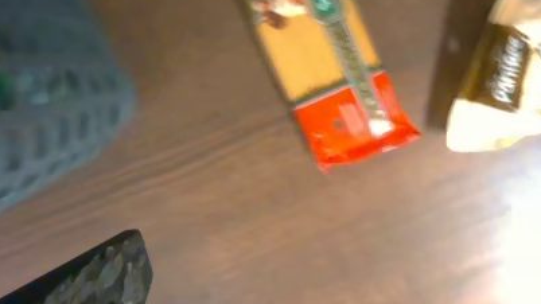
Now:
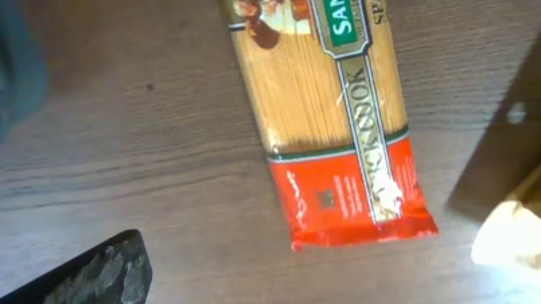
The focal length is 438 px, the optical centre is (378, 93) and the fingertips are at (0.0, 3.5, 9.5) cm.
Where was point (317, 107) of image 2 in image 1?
[319, 61]
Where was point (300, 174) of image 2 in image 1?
[316, 110]
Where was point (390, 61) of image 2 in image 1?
[361, 20]
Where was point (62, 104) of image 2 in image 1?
[146, 111]
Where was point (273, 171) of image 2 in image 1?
[297, 115]
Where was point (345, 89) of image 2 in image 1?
[335, 44]
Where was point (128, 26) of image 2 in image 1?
[183, 44]
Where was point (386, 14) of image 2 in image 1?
out of view
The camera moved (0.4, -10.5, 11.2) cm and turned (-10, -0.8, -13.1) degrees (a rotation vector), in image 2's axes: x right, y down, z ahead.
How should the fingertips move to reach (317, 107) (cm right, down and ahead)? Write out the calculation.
Same point in image 1: (319, 61)
Lens distortion: small
With the camera's turn undone = (319, 61) rotated by (10, 0.8, 13.1) degrees = (341, -29)
Parallax in y = -29 - 107 = -136 px
Pixels from centre = -29 - 93 = -122 px
Depth = (focal length × move down - pixels from centre × move ahead) / parallax = (438 × (-10.5) - (-122) × 11.2) / (-136) = (-4599 - (-1366.4)) / (-136) = -3232.6 / (-136) = 23.8 cm
Right of the camera = (x - centre x) × depth / focal length = (317 - 378) × 23.8 / 438 = -3.3 cm
Down from the camera = (y - centre y) × depth / focal length = (107 - 93) × 23.8 / 438 = 0.8 cm
Offset = (right, down, depth) - fingertips = (-3.3, 0.8, 23.8) - (0.0, 3.5, 9.5) = (-3.3, -2.7, 14.3) cm
Between the fingers? no
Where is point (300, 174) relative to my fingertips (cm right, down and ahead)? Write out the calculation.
Same point in image 1: (316, 110)
Lens distortion: small
With the camera's turn undone = (316, 110) rotated by (10, 0.8, 13.1) degrees = (328, 20)
Parallax in y = 20 - 174 = -154 px
Pixels from centre = 20 - 93 = -73 px
Depth = (focal length × move down - pixels from centre × move ahead) / parallax = (438 × (-10.5) - (-73) × 11.2) / (-154) = (-4599 - (-817.6)) / (-154) = -3781.4 / (-154) = 24.6 cm
Right of the camera = (x - centre x) × depth / focal length = (300 - 378) × 24.6 / 438 = -4.4 cm
Down from the camera = (y - centre y) × depth / focal length = (174 - 93) × 24.6 / 438 = 4.5 cm
Offset = (right, down, depth) - fingertips = (-4.4, 4.5, 24.6) - (0.0, 3.5, 9.5) = (-4.4, 1.0, 15.1) cm
Between the fingers? no
